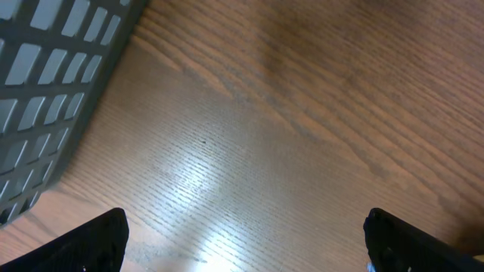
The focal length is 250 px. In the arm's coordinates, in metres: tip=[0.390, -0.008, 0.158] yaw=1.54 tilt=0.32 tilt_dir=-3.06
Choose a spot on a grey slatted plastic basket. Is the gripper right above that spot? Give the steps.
Grey slatted plastic basket: at (64, 36)
Spot straight below the gripper: (248, 147)
Offset right in the image ≈ -0.116 m
Offset up in the image ≈ 0.086 m
Image right, in the arm's axes = (cos(yaw), sin(yaw)) = (cos(1.54), sin(1.54)) = (0.031, 1.000)
Image up, in the arm's axes = (-sin(yaw), cos(yaw)) = (-1.000, 0.031)
Move = offset right · image right + offset up · image up = -0.116 · (0.031, 1.000) + 0.086 · (-1.000, 0.031) = (-0.090, -0.113) m
Target = tip + move = (0.390, -0.008) + (-0.090, -0.113) = (0.300, -0.121) m
Distance to move = √((-0.090)² + (-0.113)²) = 0.144 m
Lined up (within 0.02 m)? 0.144 ≥ 0.02, so no
